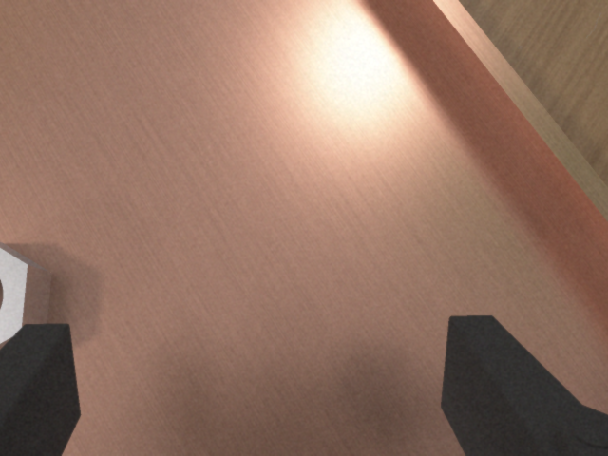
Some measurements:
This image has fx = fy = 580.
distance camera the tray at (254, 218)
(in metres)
0.180 m

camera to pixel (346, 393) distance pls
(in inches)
6.7 in

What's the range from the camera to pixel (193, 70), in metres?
0.191 m

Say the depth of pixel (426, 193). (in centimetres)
18.3 cm

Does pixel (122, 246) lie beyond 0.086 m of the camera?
yes

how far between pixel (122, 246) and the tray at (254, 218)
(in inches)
1.6 in

